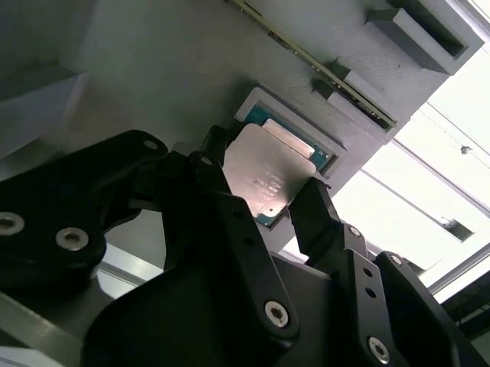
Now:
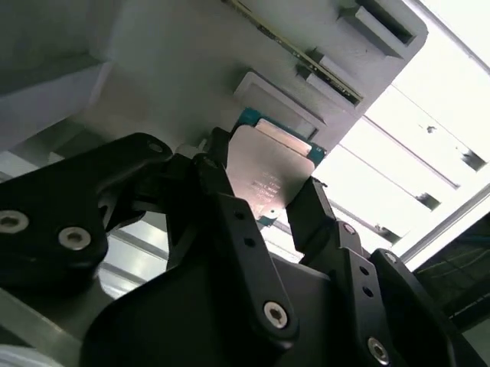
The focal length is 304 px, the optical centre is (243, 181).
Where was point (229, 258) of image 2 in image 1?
on the gripper
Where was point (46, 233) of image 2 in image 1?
on the gripper
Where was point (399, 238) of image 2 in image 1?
[423, 270]
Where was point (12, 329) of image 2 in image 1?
on the gripper
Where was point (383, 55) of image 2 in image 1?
[418, 67]
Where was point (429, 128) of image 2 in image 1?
[463, 148]
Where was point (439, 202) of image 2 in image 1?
[471, 233]
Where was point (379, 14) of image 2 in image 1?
[422, 19]
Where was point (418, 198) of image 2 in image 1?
[445, 226]
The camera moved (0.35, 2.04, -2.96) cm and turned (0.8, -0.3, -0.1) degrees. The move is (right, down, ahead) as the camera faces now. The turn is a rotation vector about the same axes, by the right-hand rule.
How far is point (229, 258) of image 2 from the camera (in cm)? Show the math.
In image 1: it moves with the camera, so can't triangulate
Depth ≈ 7.1 cm
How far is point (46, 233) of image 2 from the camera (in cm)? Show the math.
In image 1: it moves with the camera, so can't triangulate
Depth ≈ 5.9 cm
